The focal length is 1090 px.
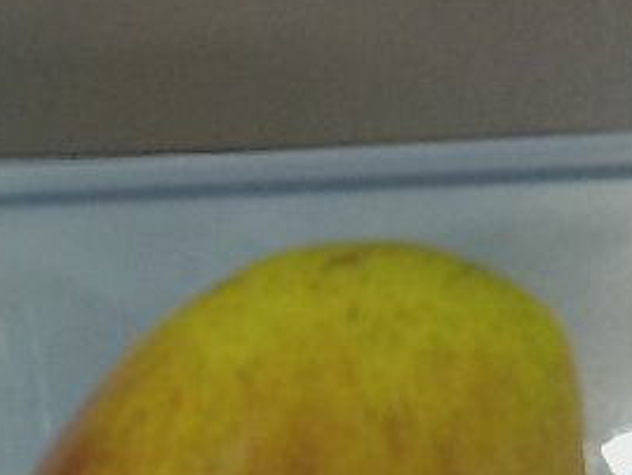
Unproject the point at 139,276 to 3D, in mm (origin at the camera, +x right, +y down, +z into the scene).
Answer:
(-23, 5, 143)

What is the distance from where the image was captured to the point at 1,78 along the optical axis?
17.9 cm

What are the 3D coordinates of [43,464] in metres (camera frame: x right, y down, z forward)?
(-0.033, 0.027, 0.127)

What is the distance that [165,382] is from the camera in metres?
0.120

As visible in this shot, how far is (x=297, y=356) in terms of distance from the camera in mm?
118

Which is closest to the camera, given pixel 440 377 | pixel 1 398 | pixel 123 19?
pixel 440 377

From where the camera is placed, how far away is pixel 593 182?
0.485 feet

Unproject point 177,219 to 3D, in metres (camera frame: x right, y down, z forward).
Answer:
(-0.018, -0.002, 0.143)

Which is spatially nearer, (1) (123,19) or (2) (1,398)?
(2) (1,398)

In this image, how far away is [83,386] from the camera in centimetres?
14.2

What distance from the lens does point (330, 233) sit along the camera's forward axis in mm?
145

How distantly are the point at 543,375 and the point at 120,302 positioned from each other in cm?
5.4

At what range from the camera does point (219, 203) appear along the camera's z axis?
144mm

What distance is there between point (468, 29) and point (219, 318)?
8.2 cm

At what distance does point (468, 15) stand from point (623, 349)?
2.58 inches

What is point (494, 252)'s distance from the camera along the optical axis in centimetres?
14.6

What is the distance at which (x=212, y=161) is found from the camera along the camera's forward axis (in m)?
0.143

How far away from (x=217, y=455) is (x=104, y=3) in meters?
0.097

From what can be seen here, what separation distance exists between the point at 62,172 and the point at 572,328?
7.0cm

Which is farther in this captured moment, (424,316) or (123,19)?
(123,19)

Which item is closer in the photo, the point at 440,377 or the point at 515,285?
the point at 440,377

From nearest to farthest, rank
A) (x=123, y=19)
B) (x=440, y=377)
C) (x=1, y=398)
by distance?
(x=440, y=377) → (x=1, y=398) → (x=123, y=19)

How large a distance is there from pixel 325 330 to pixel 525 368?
0.081 ft
